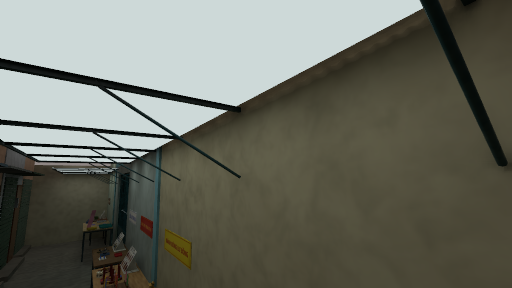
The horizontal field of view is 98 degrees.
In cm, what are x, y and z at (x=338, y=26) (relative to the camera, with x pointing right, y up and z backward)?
(26.1, 37.1, -70.8)

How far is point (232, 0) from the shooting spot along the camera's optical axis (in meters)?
0.59

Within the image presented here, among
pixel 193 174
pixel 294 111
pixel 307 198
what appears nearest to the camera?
pixel 307 198

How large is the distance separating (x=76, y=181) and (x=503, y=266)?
11077 millimetres

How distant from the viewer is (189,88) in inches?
45.01

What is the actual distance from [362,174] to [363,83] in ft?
1.06

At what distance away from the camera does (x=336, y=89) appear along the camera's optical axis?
0.89 meters

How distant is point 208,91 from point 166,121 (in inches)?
28.26

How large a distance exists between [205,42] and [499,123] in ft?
2.75

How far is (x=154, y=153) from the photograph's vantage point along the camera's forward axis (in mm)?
3261

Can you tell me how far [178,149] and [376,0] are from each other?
2179 mm

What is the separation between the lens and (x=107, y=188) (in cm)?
917.0

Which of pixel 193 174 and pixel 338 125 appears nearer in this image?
pixel 338 125

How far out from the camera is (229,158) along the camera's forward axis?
1.52 m

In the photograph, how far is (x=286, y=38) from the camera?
29.97 inches

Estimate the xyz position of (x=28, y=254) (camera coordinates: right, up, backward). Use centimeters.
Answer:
(-694.0, -337.1, -684.0)

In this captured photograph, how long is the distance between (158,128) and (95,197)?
914.3 centimetres

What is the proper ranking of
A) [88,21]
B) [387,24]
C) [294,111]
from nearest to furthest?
[88,21], [387,24], [294,111]

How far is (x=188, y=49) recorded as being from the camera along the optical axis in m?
0.81

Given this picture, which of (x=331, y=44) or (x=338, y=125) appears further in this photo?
(x=338, y=125)

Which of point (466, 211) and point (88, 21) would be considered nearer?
point (466, 211)

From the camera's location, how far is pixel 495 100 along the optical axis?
0.54 m

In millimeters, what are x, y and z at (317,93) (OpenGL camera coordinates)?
(264, 217, -962)
